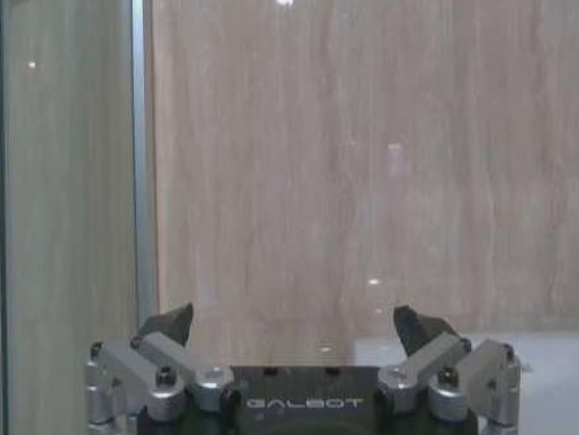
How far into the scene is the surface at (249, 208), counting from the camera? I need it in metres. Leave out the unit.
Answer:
0.837
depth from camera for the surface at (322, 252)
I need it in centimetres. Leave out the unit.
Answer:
83.1
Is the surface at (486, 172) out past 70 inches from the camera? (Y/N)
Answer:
N
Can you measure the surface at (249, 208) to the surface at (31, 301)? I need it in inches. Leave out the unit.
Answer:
15.9
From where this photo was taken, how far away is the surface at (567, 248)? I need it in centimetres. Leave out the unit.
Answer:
80.9
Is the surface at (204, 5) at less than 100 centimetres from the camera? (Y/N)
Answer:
Y
